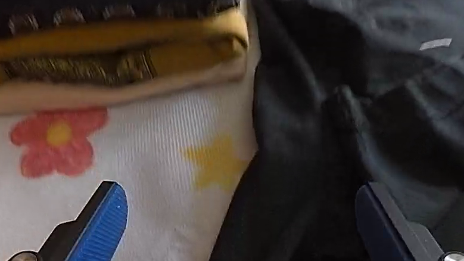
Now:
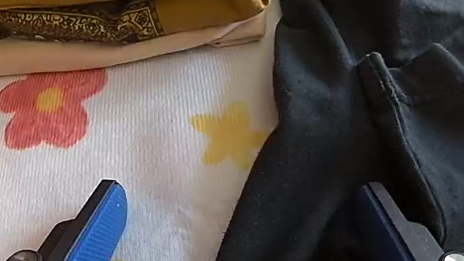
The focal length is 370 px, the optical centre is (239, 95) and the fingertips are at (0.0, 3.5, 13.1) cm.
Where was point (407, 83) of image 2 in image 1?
[373, 113]
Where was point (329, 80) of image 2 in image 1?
[302, 113]
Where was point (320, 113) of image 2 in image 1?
[294, 142]
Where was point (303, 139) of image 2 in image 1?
[279, 165]
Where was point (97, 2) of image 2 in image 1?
[99, 50]
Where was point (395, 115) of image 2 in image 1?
[360, 144]
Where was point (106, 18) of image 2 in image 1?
[107, 64]
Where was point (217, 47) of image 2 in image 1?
[204, 87]
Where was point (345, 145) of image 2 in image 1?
[316, 169]
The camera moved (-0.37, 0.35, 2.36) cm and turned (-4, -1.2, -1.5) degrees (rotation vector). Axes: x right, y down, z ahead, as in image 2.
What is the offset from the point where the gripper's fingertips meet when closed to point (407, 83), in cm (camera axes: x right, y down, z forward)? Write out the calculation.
In image 1: (373, 113)
Lens distortion: too large to triangulate
Depth ≈ 14.1 cm
Right of the camera ≈ 6.9 cm
Down from the camera ≈ -0.5 cm
Offset = (right, down, depth) - fingertips = (6.9, -0.5, 14.1) - (0.0, 3.5, 13.1) = (6.9, -4.0, 1.0) cm
If I closed now, would that point be between the fingertips? no
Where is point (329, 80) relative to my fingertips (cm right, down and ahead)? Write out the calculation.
In image 1: (302, 113)
Lens distortion: too large to triangulate
Depth ≈ 14.4 cm
Right of the camera = (x - centre x) * depth / focal length = (329 - 239) * 14.4 / 370 = 3.5 cm
Down from the camera = (y - centre y) * depth / focal length = (80 - 95) * 14.4 / 370 = -0.6 cm
Offset = (right, down, depth) - fingertips = (3.5, -0.6, 14.4) - (0.0, 3.5, 13.1) = (3.5, -4.1, 1.3) cm
If I closed now, would that point be between the fingertips? no
